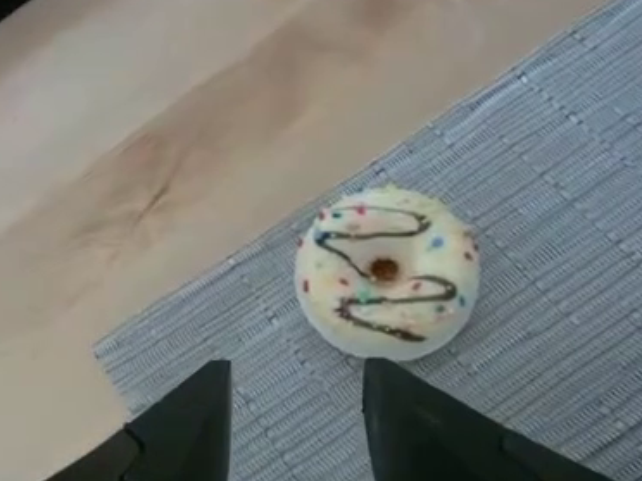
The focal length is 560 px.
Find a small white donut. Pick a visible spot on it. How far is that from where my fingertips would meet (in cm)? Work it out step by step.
Where the fingertips would meet: pixel (302, 388), depth ~ 11.0 cm
Small white donut: pixel (387, 252), depth ~ 14.9 cm
Ahead = object depth - fingertip depth = 14.9 - 11.0 = 3.9 cm
Right of the fingertips ~ 2.6 cm
Down from the fingertips ~ -2.9 cm
Distance = sqrt(ahead**2 + right**2 + down**2) = sqrt(3.9**2 + 2.6**2 + (-2.9)**2) = 5.5 cm
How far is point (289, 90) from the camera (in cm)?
19.4
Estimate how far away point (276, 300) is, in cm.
17.0
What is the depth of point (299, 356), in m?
0.163
